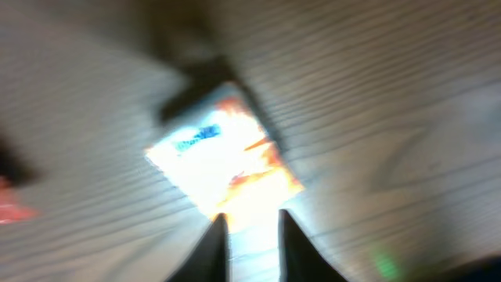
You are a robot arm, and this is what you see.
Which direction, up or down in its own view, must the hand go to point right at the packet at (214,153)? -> Go up.
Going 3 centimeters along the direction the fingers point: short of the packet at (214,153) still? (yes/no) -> Yes
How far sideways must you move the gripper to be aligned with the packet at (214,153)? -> 1.7 centimeters left.
